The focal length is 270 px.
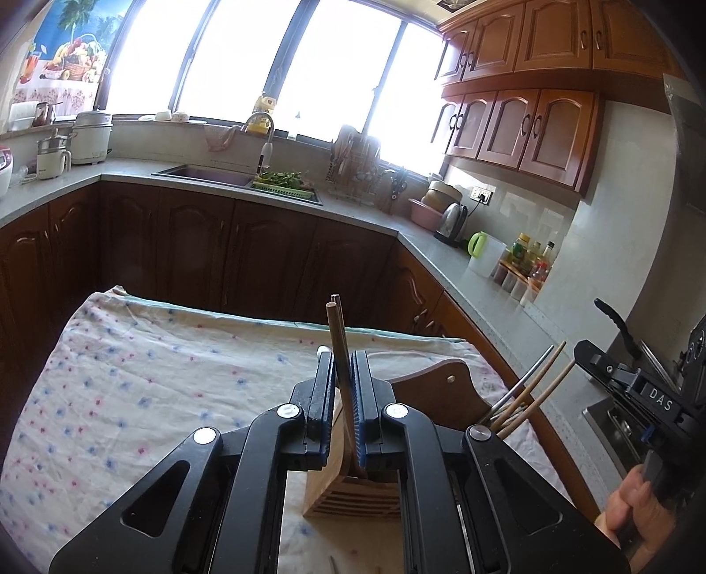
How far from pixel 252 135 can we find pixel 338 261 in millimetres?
898

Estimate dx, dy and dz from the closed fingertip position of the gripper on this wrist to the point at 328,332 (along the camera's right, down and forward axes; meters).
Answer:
(-0.019, 0.035, 0.315)

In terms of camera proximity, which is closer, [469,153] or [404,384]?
[404,384]

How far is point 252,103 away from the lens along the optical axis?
54.59 inches

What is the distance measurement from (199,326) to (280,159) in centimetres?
131.4

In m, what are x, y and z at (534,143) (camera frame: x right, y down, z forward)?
(0.746, -0.561, 0.730)

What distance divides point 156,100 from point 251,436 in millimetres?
2115

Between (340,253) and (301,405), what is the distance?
1.130 m

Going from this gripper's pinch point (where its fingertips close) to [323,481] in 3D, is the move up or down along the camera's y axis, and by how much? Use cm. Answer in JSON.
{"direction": "down", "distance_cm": 10.7}

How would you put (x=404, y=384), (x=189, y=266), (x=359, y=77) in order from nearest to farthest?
(x=404, y=384) < (x=189, y=266) < (x=359, y=77)

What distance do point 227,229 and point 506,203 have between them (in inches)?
54.69

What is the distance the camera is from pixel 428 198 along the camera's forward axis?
57.65 inches

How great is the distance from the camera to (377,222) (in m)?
1.196

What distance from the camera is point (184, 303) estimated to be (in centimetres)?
118.2

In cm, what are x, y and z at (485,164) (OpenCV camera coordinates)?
(71.8, -61.7, 110.6)

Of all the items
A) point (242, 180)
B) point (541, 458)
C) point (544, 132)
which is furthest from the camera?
point (242, 180)

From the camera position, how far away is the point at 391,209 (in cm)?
151.3

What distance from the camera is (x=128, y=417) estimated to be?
0.686ft

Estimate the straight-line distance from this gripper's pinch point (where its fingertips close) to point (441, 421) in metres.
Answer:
0.134

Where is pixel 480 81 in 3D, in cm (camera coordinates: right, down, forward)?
(69.5, -102.6, 91.0)

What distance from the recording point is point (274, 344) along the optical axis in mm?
399

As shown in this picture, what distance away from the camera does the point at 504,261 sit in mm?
981

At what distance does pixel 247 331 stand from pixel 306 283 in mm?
856

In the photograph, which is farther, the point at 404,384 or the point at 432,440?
the point at 404,384

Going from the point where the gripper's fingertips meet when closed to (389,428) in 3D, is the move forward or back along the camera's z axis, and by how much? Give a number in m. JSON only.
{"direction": "back", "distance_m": 0.053}

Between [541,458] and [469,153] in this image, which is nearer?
[541,458]

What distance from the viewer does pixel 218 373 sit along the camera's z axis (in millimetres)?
320
